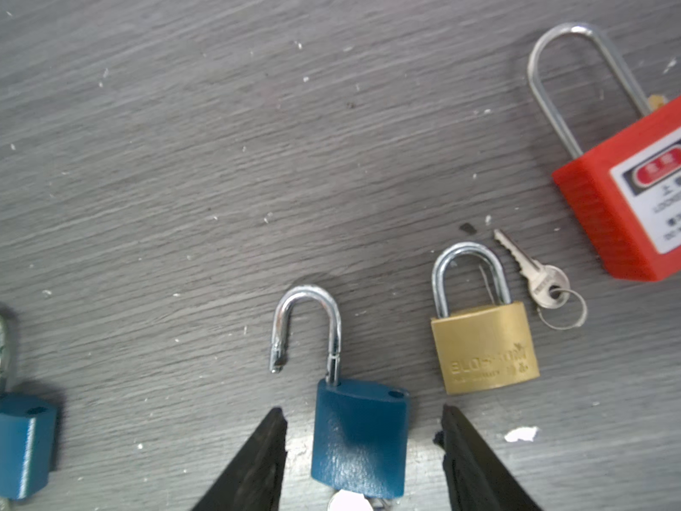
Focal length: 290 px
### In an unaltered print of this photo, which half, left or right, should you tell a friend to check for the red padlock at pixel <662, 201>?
right

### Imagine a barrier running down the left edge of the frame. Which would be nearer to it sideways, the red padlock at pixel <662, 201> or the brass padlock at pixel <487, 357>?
the brass padlock

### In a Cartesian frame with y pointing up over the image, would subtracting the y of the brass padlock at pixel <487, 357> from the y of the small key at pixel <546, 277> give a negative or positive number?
positive

